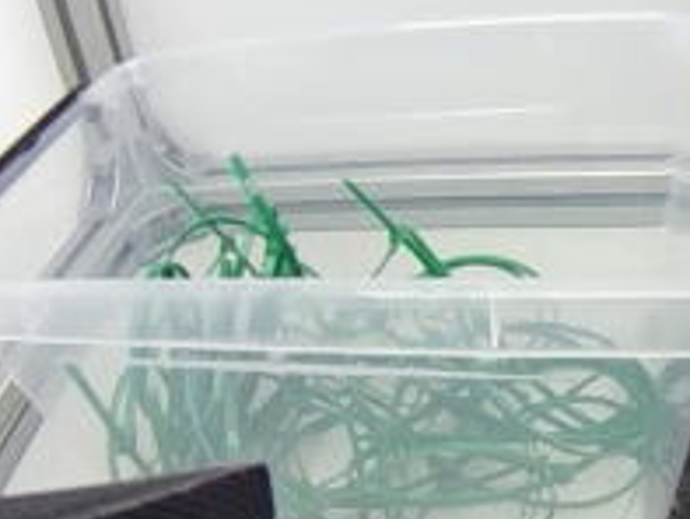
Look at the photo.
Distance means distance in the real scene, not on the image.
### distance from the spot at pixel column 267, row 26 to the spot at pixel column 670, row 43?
29.3 cm

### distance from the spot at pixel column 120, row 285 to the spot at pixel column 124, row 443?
9.6 cm

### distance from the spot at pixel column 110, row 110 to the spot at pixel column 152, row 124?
2.6 cm

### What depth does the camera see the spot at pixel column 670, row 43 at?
29.9 cm

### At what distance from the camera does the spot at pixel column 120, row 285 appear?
22.1 cm

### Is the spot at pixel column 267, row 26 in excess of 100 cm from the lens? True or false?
False

